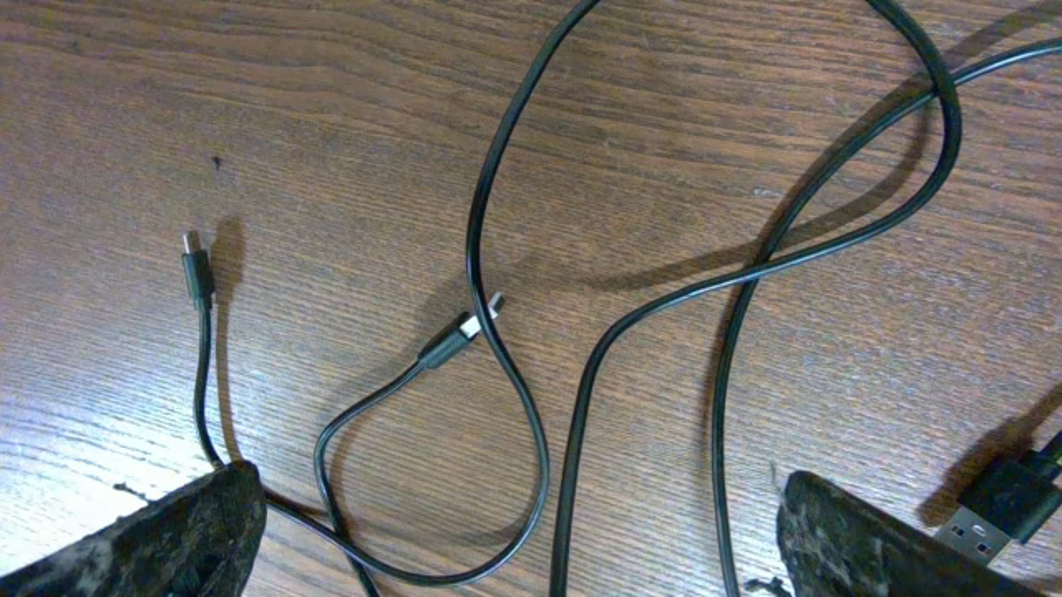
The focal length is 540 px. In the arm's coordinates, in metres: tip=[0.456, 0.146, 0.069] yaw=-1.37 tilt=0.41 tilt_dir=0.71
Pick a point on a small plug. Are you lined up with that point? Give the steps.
Small plug: pixel (196, 259)
Going straight down, the gripper lands at: (576, 391)
Gap right in the picture: about -0.133 m
Gap up in the picture: about 0.040 m
Picture right, in the arm's axes = (cos(yaw), sin(yaw)) = (cos(-1.37), sin(-1.37)) = (0.199, -0.980)
Picture up, in the arm's axes = (-sin(yaw), cos(yaw)) = (0.980, 0.199)
Move = gap right * picture right + gap up * picture up = -0.133 * (0.199, -0.980) + 0.040 * (0.980, 0.199) = (0.013, 0.138) m
Target = tip + move = (0.456, 0.146) + (0.013, 0.138) = (0.469, 0.284) m
Distance to move = sqrt(0.013^2 + 0.138^2) = 0.139 m
Lined up (within 0.02 m)? 0.139 >= 0.02, so no
